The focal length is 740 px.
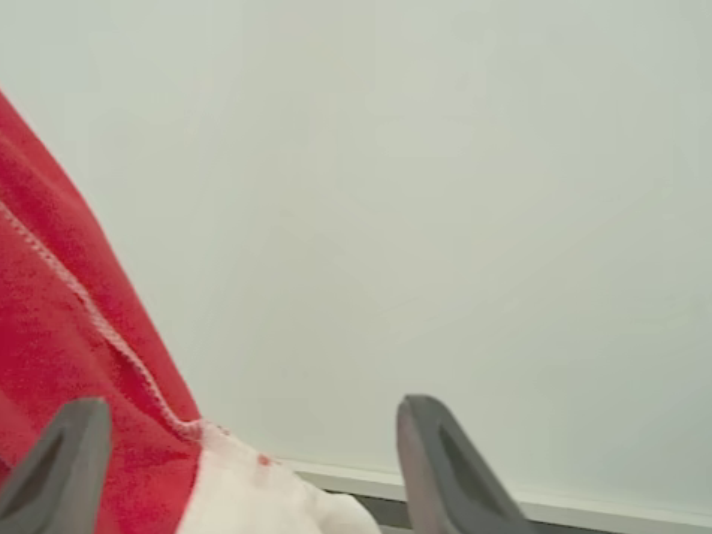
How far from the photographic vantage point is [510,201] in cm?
58.5

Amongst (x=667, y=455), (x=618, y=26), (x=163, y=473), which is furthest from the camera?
(x=667, y=455)

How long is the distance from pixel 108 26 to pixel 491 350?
42.9 cm

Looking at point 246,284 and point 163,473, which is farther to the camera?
point 246,284

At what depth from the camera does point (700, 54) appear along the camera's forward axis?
51.0 centimetres

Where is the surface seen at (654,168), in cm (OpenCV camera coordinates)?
(20.6, -6.7, 54.5)

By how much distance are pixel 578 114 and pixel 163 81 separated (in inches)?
13.17

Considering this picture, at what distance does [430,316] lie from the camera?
25.45 inches

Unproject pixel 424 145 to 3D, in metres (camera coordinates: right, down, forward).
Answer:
(0.050, -0.092, 0.589)

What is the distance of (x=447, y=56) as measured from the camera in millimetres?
557

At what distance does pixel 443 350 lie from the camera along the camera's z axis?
0.657m

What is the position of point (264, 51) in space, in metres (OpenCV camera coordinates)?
(-0.074, -0.169, 0.596)

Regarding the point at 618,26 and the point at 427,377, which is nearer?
the point at 618,26

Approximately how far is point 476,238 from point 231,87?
0.235 meters

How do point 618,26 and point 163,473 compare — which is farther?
point 618,26

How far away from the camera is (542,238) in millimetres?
590

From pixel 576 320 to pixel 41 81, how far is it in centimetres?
51.7

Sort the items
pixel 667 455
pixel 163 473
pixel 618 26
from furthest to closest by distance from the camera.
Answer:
pixel 667 455, pixel 618 26, pixel 163 473

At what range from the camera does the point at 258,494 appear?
18.5cm

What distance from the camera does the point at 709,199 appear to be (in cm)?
54.3

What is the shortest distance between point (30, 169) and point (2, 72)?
1.932 ft

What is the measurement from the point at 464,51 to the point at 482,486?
49.9 centimetres

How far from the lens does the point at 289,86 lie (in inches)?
23.65
